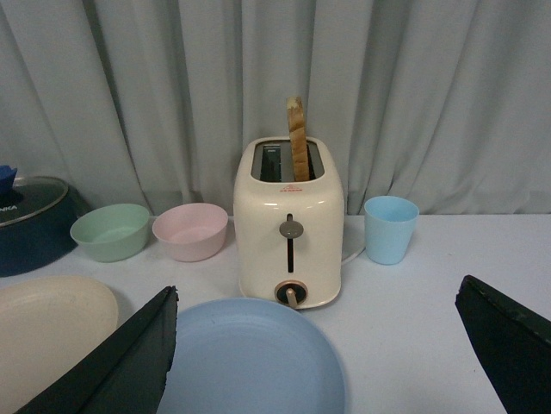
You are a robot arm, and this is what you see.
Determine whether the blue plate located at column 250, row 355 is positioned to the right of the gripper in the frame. no
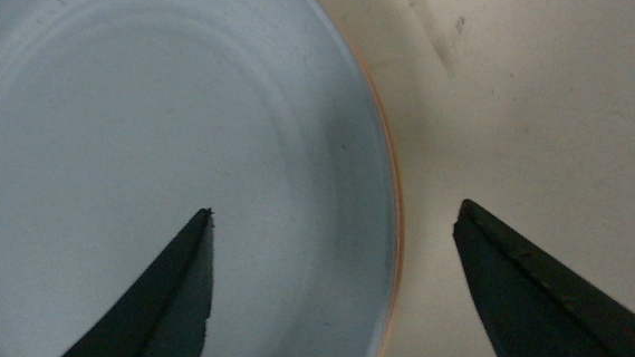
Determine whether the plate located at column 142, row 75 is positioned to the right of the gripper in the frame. no
